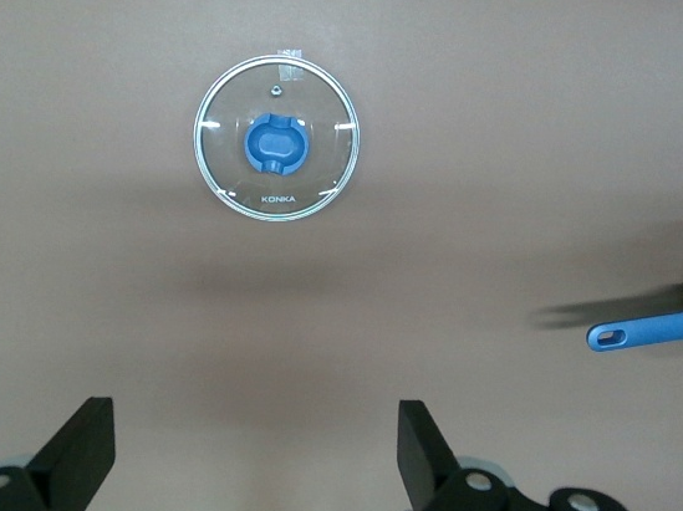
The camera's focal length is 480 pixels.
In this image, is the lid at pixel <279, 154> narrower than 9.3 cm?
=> No
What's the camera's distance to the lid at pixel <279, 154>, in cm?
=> 48.3 cm
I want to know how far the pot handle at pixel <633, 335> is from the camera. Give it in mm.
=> 463 mm
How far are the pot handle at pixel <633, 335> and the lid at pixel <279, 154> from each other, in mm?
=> 387 mm
